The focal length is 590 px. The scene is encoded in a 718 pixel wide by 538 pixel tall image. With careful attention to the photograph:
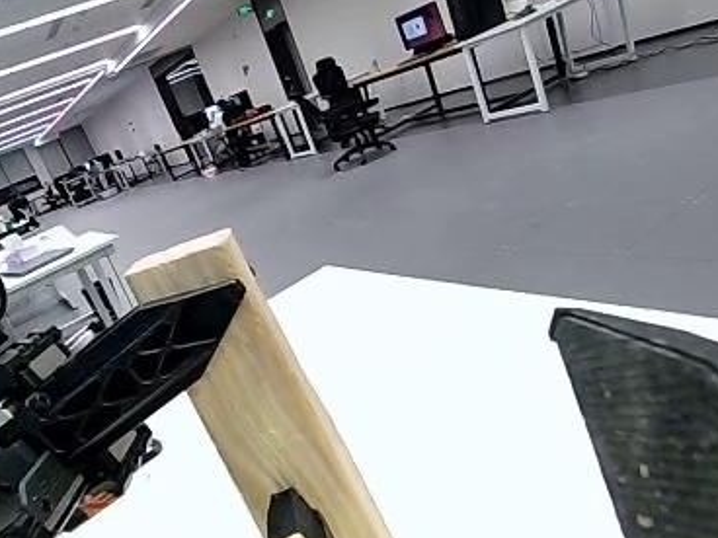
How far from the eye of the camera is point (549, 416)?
1.445 feet

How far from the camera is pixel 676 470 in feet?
0.24

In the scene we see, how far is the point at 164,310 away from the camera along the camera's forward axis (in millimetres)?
177

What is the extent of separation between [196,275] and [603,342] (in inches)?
5.05

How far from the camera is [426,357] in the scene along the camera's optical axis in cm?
57.2

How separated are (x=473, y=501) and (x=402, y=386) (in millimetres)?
161

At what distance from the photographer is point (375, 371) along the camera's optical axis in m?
0.58

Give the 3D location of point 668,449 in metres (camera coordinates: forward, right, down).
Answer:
(0.076, 0.036, 0.021)

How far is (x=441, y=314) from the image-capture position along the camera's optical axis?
2.120 feet

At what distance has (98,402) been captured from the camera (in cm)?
17.3

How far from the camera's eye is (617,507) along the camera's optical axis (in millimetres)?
88

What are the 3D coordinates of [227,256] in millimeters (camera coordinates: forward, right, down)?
(181, -41, -4)

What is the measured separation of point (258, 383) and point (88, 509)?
0.07 meters

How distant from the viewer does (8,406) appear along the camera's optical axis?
6.87 inches

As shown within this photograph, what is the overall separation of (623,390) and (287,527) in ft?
0.41

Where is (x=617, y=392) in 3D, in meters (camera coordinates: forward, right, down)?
(0.084, 0.034, 0.017)

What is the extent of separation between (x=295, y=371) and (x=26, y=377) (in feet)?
0.29

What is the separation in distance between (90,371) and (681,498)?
16.1cm
